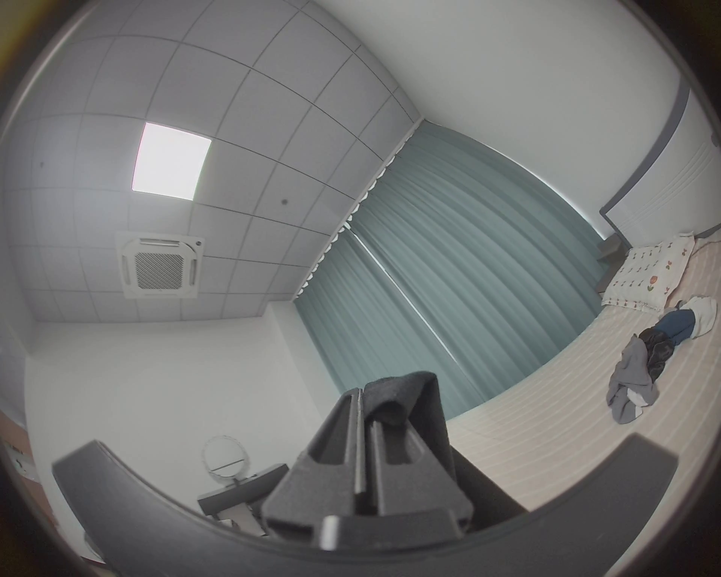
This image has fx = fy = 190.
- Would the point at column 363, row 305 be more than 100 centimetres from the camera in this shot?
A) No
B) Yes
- B
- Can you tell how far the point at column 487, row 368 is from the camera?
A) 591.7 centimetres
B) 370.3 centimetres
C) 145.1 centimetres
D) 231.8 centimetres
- C
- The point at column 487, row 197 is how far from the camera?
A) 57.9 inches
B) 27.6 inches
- A
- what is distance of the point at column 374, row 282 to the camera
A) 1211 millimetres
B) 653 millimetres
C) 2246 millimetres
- C
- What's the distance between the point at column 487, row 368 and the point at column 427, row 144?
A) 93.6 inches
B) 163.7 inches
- A
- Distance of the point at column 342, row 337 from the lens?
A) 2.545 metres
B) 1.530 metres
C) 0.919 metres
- A
